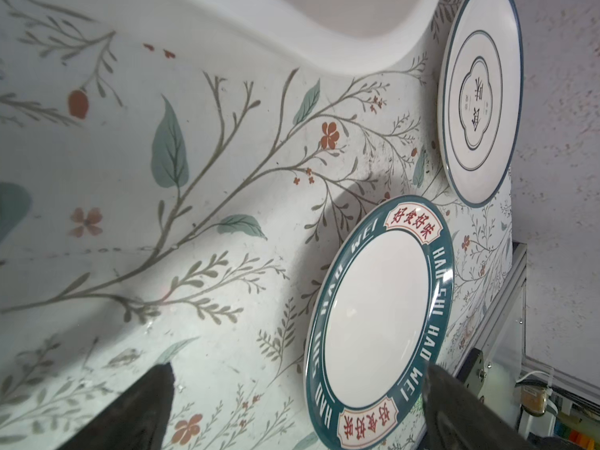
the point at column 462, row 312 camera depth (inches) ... 13
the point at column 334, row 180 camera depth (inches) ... 6
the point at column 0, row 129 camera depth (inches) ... 3
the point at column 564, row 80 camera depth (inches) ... 13
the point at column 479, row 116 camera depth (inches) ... 10
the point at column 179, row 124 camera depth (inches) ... 4
